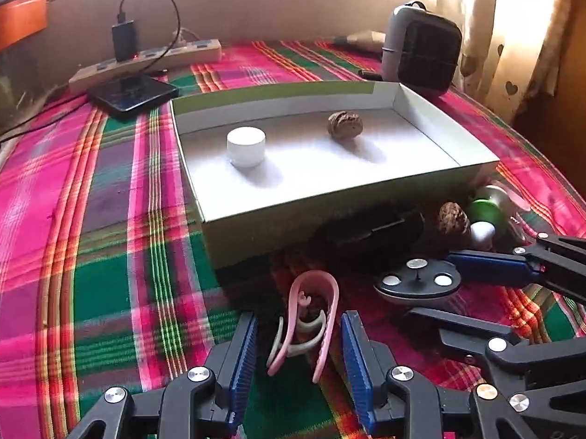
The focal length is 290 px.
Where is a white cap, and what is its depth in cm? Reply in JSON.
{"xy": [246, 142], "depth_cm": 18.1}
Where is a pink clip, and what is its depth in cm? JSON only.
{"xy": [313, 282], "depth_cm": 13.3}
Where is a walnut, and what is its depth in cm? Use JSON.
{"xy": [344, 125], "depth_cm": 21.5}
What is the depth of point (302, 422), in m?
0.103
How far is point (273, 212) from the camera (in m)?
0.127
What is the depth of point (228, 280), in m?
0.142
